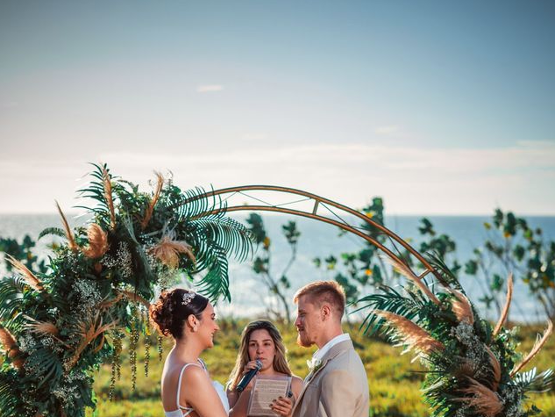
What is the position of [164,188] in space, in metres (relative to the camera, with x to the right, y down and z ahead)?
(-0.98, -0.17, 5.57)

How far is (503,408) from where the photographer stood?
5.75 metres

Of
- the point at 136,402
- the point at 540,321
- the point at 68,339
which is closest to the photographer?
the point at 68,339

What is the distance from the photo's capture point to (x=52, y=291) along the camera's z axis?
5.17 m

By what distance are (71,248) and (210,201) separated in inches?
50.8

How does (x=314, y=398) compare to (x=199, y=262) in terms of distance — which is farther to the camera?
(x=199, y=262)

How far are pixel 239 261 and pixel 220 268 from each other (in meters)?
0.18

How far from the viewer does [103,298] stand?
202 inches

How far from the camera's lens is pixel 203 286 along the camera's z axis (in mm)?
5546

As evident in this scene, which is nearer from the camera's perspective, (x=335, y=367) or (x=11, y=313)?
(x=335, y=367)

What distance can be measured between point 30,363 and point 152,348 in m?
8.74

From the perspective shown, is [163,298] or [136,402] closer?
[163,298]

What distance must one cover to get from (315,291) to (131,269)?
5.35ft

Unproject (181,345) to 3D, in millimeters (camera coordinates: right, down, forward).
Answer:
(-642, 918, 4323)

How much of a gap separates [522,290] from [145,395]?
32.4 m

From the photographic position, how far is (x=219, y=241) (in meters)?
5.71

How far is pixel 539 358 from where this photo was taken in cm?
1232

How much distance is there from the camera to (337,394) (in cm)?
411

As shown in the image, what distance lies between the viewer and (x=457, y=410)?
581 centimetres

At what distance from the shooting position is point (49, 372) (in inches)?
197

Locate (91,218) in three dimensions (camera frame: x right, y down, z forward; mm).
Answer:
(-1545, 80, 5354)

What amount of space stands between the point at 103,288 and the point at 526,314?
1172 inches

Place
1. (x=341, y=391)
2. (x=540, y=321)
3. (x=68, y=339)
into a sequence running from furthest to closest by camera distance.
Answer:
(x=540, y=321), (x=68, y=339), (x=341, y=391)
